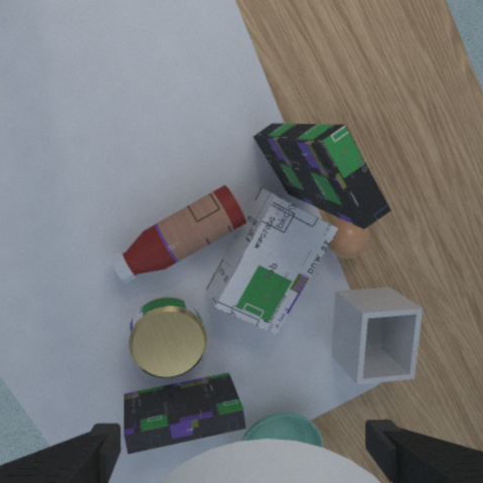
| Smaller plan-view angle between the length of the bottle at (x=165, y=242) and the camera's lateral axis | 27 deg |
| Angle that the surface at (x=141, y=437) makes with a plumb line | 89 deg |
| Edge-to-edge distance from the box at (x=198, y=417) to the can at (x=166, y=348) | 0.027 m |
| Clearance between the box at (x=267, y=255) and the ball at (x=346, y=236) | 0.010 m |
